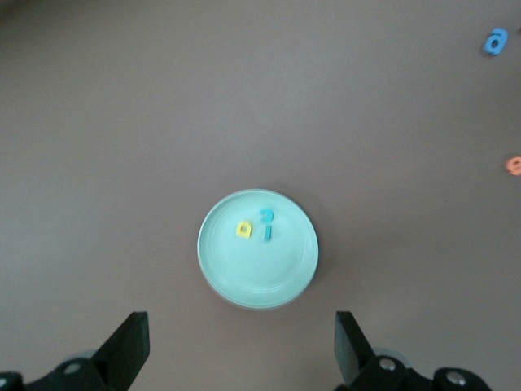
If the gripper moves 20 in in the direction it points, is it still short of the green plate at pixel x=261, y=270, or not?
A. Yes
B. No
Answer:
B.
